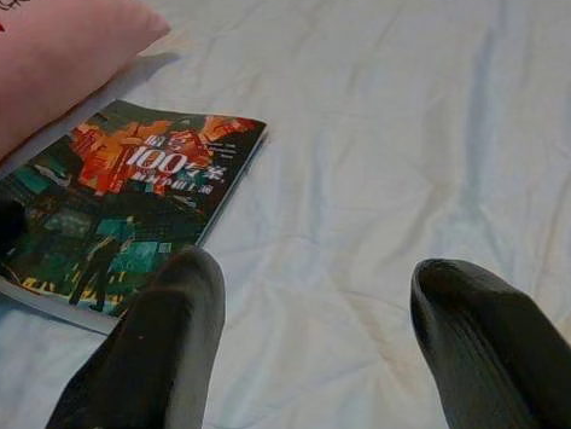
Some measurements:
[request] Find the distance between the surface at (238, 290) and the camera. Use a full sentence.
[reply] The surface at (238, 290) has a depth from the camera of 29.3 cm.
[request] Tell me which of the surface at (291, 317) and the surface at (216, 152) sits nearer to the lens. Use a full sentence.
[reply] In this photo, of the surface at (291, 317) and the surface at (216, 152), the one closer to the camera is the surface at (291, 317).
[request] Could you estimate how far the surface at (443, 216) is from the camera? Use a full sentence.
[reply] In camera coordinates, the surface at (443, 216) has a depth of 31.6 cm.
[request] If you stretched a string from the surface at (443, 216) straight to the surface at (238, 290), how long would it be? Use a full sentence.
[reply] Taking depth into account, the surface at (443, 216) and the surface at (238, 290) are 13.9 cm apart.
[request] What's the camera depth reading for the surface at (121, 141)? Tell me briefly.
[reply] The surface at (121, 141) sits 39.2 cm from the camera.
[request] nearer the camera? the surface at (522, 371) or the surface at (318, 28)
Use a full sentence.
[reply] Comparing how far the surface at (522, 371) and the surface at (318, 28) are from the camera, the nearer is the surface at (522, 371).
[request] need distance the surface at (291, 317) to the surface at (216, 152)
Use a full sentence.
[reply] distance from the surface at (291, 317) to the surface at (216, 152) is roughly 15.0 cm
[request] In the actual world, the surface at (318, 28) is how far from the surface at (121, 141)? Use a full sentence.
[reply] The distance separating the surface at (318, 28) and the surface at (121, 141) is roughly 28.2 cm.
